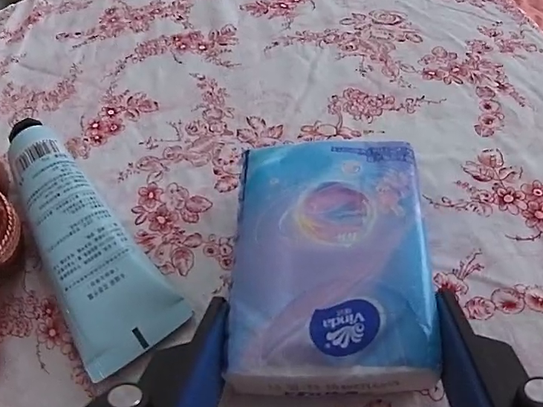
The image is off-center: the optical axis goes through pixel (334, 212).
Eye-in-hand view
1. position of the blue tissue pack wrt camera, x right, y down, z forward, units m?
[0.000, 0.023, 0.108]
